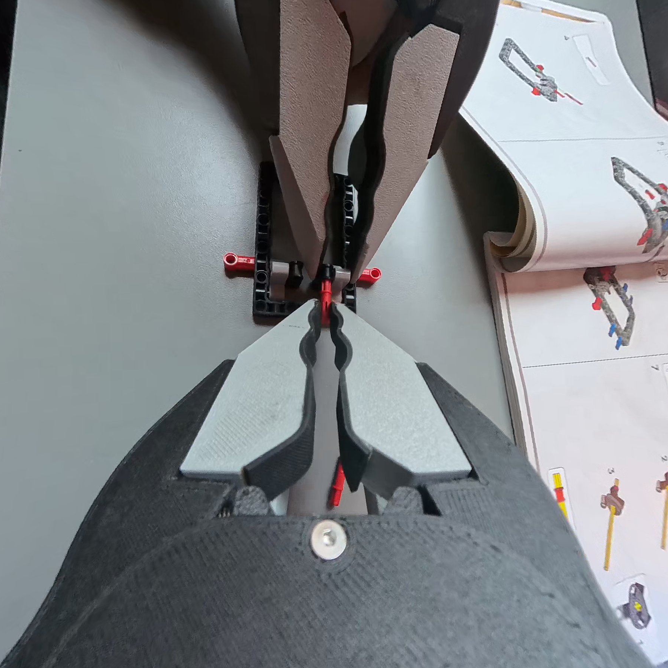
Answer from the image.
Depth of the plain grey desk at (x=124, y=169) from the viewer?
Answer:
Roughly 15.4 cm from the viewpoint.
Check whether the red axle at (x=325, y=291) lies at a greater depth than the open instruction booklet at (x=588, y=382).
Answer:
No
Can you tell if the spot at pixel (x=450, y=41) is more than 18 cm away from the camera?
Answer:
No
